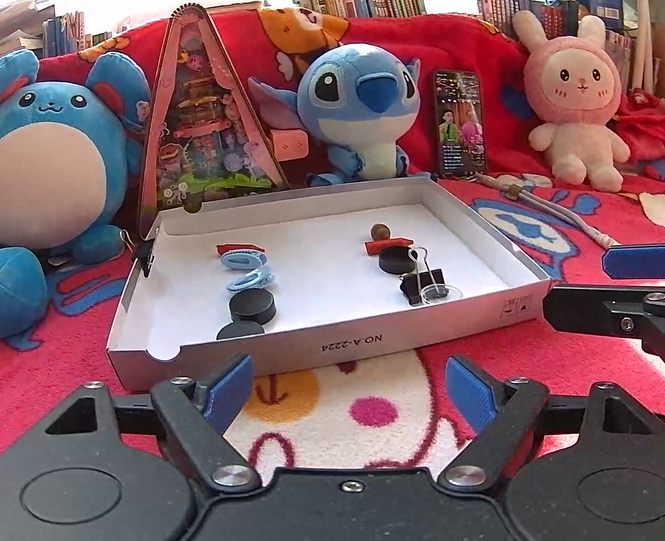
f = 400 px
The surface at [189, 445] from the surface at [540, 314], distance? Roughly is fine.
~27 cm
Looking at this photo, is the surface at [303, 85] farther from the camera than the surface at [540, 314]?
Yes
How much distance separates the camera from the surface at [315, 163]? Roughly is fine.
~45 cm
